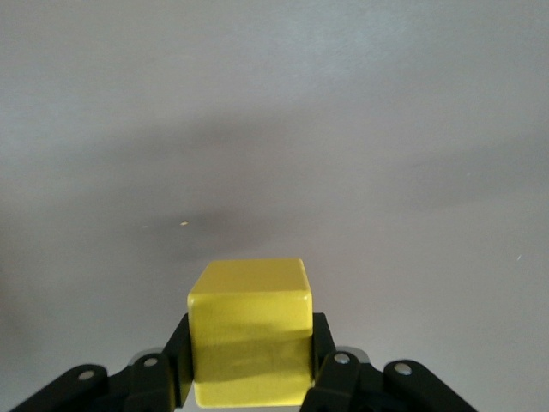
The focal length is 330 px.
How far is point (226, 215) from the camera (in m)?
0.367
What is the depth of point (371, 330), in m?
0.422
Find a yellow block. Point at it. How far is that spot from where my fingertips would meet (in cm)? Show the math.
Where the fingertips would meet: at (254, 328), depth ≈ 16.4 cm
Yellow block: at (250, 306), depth ≈ 12.8 cm
Forward = object depth − fingertip depth = 12.8 − 16.4 = -3.6 cm
Right of the fingertips ≈ 0.1 cm
Down from the fingertips ≈ -2.1 cm
Distance = √(forward² + right² + down²) = √((-3.6)² + 0.1² + (-2.1)²) = 4.2 cm
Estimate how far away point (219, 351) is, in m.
0.131
